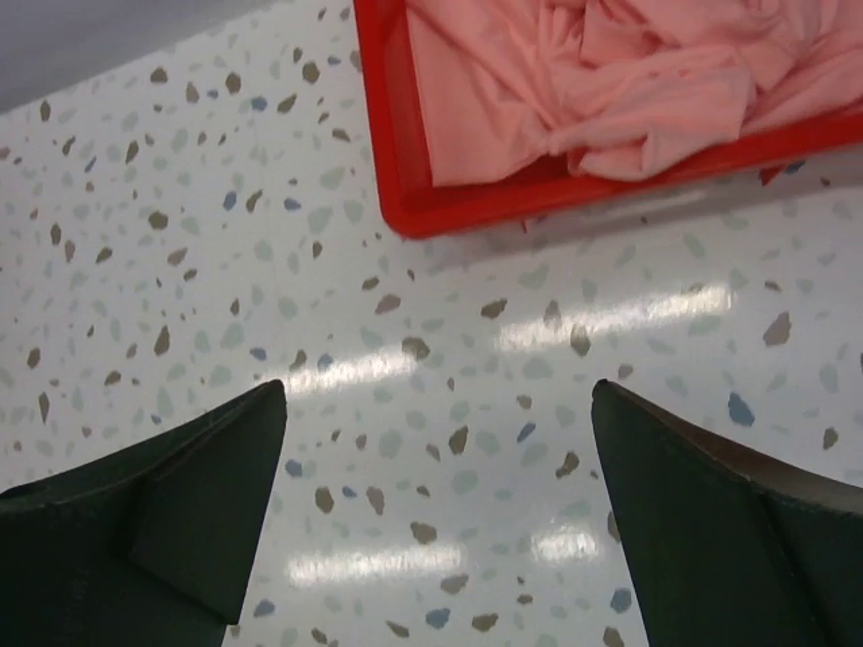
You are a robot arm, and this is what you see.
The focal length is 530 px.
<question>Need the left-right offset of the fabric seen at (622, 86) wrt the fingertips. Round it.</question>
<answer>0.10 meters to the right</answer>
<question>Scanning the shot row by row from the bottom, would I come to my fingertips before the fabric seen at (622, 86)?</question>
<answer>yes</answer>
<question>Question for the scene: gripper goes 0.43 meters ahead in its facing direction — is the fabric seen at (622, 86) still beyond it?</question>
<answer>no</answer>
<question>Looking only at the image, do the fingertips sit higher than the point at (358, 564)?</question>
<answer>yes</answer>
